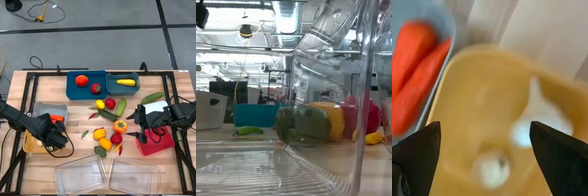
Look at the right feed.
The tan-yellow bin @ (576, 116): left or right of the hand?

right

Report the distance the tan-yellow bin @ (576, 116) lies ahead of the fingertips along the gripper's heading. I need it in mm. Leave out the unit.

68

